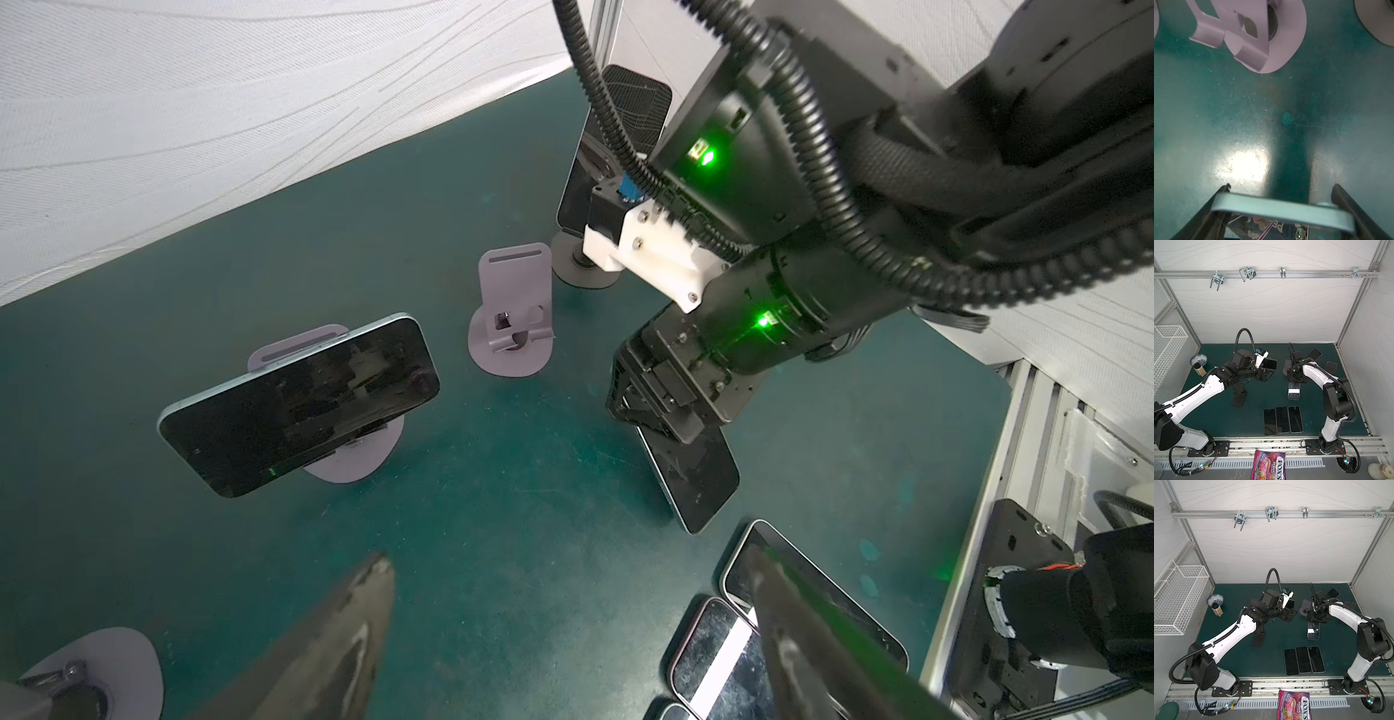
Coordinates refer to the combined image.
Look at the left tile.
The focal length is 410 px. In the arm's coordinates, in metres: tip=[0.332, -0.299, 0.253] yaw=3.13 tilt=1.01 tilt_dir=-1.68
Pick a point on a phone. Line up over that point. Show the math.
Phone: at (693, 474)
Where the gripper would land: (515, 595)
Error right in the picture ≈ 0.129 m
Error up in the picture ≈ 0.075 m
Picture right, in the arm's axes = (cos(yaw), sin(yaw)) = (cos(3.13), sin(3.13)) = (-1.000, 0.012)
Picture up, in the arm's axes = (-sin(yaw), cos(yaw)) = (-0.012, -1.000)
Move = error right · picture right + error up · picture up = 0.129 · (-1.000, 0.012) + 0.075 · (-0.012, -1.000) = (-0.130, -0.073) m
New position = tip + move = (0.332, -0.299) + (-0.130, -0.073) = (0.202, -0.372) m
Distance to move = √((-0.130)² + (-0.073)²) = 0.149 m
Lined up before the move (within 0.02 m)? 0.149 ≥ 0.02, so no
